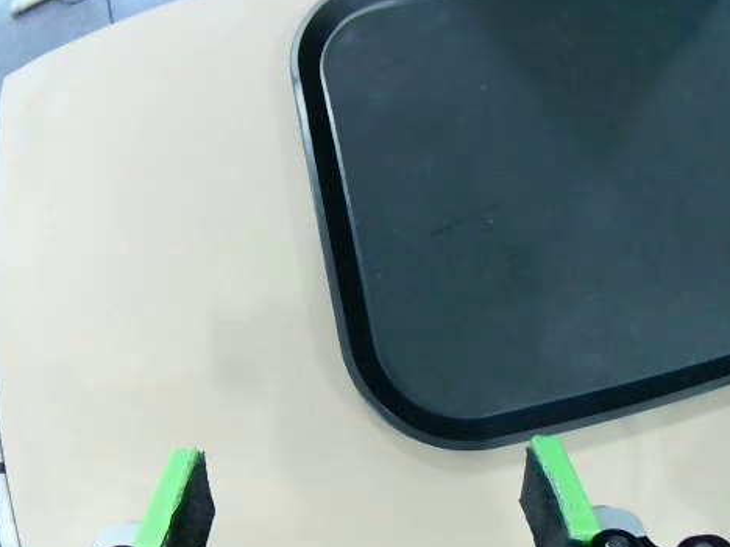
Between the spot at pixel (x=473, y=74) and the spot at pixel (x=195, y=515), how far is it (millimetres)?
257 mm

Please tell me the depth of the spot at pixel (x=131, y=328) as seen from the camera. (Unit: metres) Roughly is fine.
0.28 m

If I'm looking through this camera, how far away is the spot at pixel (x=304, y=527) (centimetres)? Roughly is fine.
25 cm

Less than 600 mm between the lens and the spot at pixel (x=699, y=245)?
Yes

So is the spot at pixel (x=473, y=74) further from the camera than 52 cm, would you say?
No

